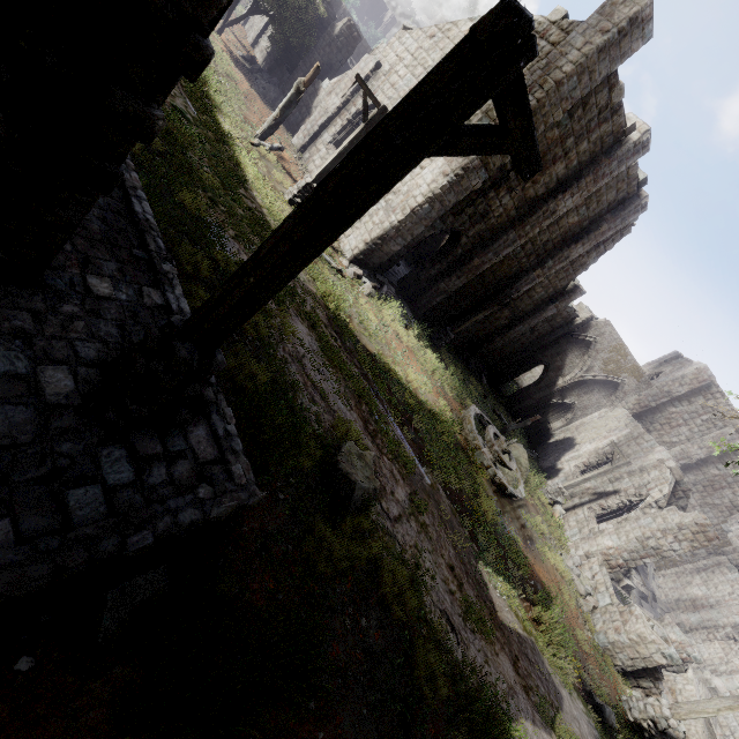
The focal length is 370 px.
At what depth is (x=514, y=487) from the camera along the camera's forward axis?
605 inches

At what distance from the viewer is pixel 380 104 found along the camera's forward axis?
494 inches

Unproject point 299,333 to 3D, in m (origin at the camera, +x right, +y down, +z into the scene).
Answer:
(-1.75, -0.91, 9.27)

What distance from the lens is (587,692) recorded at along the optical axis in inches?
418

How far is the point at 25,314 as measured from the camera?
381cm

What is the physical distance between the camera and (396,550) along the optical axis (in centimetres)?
746

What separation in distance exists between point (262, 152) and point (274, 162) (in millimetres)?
591

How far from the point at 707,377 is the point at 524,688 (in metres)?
28.8

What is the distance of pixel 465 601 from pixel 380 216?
45.2 ft

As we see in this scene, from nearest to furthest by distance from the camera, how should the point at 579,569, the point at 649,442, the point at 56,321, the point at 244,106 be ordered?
the point at 56,321 < the point at 579,569 < the point at 244,106 < the point at 649,442

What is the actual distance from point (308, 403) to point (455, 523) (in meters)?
5.41

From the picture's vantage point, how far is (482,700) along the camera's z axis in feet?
21.5

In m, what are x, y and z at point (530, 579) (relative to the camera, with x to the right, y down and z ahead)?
(5.25, 6.83, 12.05)

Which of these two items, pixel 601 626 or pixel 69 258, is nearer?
pixel 69 258

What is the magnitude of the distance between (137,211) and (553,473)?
28.2 m

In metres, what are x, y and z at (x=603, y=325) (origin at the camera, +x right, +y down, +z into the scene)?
(17.69, -3.36, 27.95)

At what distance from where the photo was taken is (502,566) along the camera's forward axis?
1075 cm

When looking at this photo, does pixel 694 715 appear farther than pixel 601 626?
No

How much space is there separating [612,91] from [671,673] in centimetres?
2420

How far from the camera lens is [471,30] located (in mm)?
2273

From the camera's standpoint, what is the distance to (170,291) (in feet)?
17.8

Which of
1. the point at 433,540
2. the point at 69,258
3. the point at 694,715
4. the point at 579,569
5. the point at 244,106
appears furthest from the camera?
the point at 244,106
